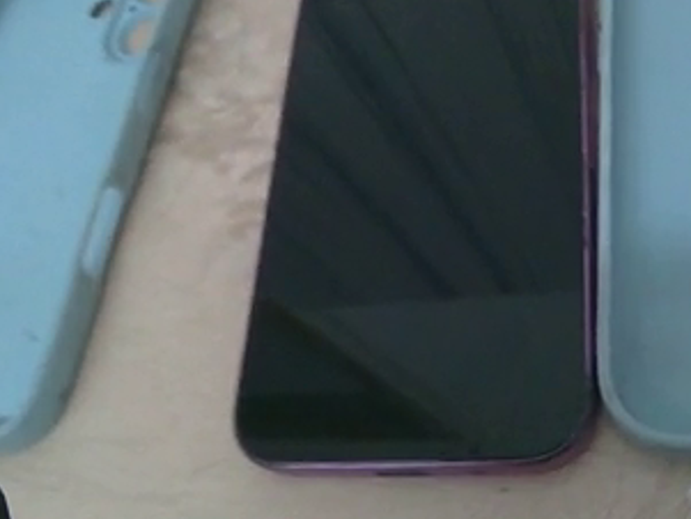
What is the distance between the camera and pixel (632,44)?
A. 349 millimeters
B. 195 millimeters
B.

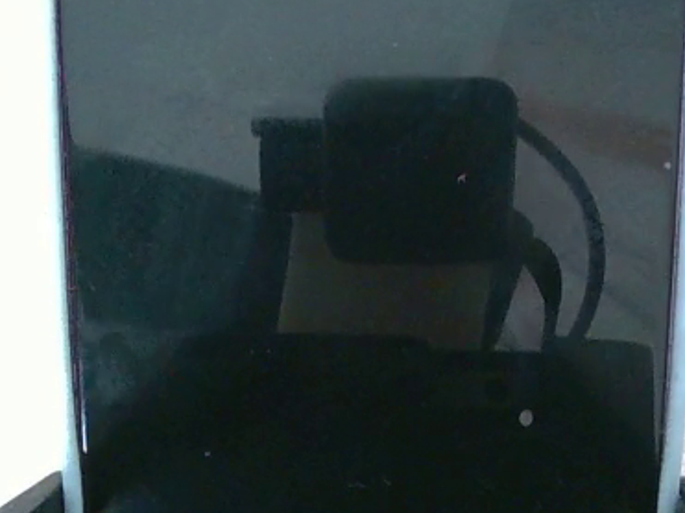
What is the distance between the camera and pixel (495,238)?
A. 168 millimeters
B. 79 millimeters
B.

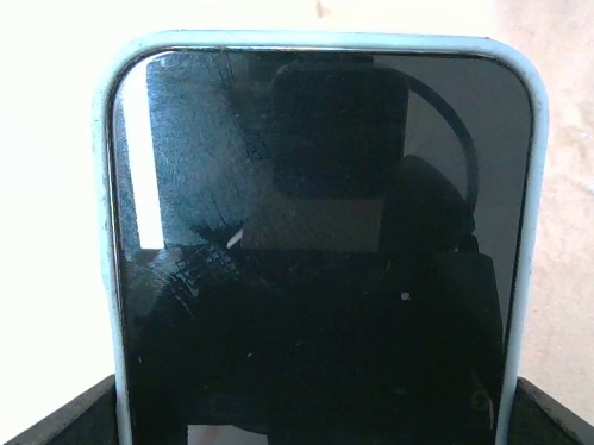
What is the distance between the camera and pixel (444,417)?
A. 83 millimeters
B. 53 millimeters
A.

